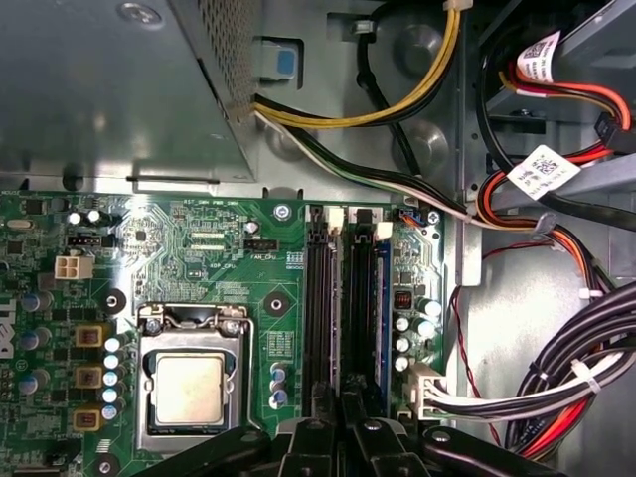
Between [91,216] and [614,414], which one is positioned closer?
[91,216]

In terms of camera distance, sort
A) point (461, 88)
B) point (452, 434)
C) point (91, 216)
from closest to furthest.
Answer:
point (452, 434) → point (91, 216) → point (461, 88)

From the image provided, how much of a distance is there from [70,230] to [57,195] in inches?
0.68

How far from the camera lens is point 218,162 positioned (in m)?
0.15

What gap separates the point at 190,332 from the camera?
0.583ft

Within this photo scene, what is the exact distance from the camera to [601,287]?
0.16m

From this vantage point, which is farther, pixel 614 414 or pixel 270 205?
pixel 614 414

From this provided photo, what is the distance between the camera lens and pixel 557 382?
0.14 meters

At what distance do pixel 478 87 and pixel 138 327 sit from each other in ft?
0.57

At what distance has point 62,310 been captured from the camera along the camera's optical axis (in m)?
0.18

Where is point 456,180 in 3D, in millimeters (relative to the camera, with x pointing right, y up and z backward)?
(72, 33, -202)

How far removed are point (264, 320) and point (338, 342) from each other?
0.130 ft

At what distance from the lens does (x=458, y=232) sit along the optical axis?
0.20 meters

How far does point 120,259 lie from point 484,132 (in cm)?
16.2

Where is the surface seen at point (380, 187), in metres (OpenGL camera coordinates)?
(0.030, 0.027, -0.187)

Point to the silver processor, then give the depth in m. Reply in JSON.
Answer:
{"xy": [189, 389], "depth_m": 0.176}

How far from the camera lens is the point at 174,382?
0.575ft

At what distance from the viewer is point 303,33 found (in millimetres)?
201
